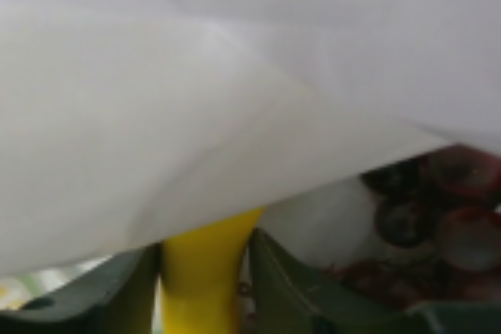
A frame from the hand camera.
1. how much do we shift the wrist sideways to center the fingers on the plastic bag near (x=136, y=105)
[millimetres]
Left: 18 millimeters.
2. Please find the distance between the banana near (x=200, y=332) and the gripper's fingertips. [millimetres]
Roughly 39 millimeters.
